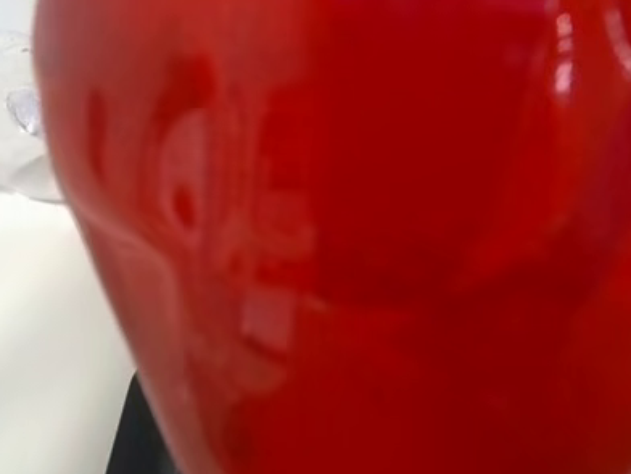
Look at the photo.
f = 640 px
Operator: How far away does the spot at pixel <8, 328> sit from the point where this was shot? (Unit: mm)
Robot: 228 millimetres
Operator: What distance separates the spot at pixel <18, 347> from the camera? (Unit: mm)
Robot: 222 millimetres
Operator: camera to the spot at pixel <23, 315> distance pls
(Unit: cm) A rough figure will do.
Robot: 23 centimetres
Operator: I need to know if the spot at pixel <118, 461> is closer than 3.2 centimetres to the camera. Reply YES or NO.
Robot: NO
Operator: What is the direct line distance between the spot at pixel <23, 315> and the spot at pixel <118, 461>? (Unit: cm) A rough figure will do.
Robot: 18 centimetres
